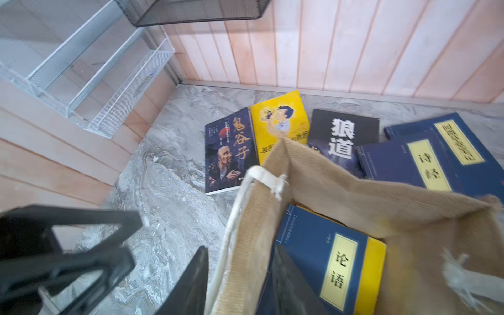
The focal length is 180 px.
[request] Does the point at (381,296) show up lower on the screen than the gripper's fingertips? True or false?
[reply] True.
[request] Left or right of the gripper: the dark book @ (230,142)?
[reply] left
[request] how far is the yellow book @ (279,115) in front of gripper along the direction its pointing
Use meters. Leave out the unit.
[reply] 0.426
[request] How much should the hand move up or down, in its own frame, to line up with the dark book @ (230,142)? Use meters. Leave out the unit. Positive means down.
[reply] 0.104
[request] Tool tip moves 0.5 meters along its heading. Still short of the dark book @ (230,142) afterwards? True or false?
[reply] False.
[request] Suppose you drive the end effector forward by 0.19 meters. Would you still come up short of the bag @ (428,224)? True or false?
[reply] False.
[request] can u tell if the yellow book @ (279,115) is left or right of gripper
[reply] right
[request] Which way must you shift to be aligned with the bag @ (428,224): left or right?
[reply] right
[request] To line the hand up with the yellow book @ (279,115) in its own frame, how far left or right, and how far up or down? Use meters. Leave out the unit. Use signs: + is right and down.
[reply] (0.098, 0.039)
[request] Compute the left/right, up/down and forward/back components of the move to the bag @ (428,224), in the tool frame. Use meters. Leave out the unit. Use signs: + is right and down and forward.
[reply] (0.208, 0.066, 0.084)
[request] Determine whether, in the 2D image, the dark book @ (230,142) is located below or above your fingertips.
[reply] Above.
